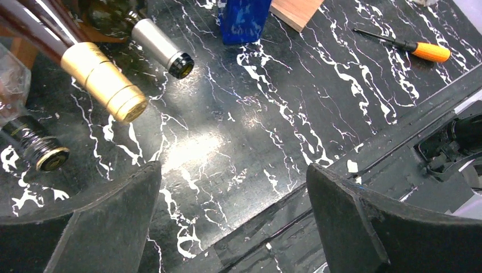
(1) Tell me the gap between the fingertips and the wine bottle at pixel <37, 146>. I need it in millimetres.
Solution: Looks like 178 millimetres.
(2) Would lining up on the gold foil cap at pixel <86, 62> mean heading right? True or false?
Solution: false
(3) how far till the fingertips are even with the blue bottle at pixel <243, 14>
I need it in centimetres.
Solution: Roughly 25.9 centimetres.
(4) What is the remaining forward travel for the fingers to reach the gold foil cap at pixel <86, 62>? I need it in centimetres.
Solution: 7.5 centimetres or so.
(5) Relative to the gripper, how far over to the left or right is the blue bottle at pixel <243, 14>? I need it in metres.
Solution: Just about 0.012 metres right.
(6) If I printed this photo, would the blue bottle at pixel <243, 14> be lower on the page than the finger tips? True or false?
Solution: False.
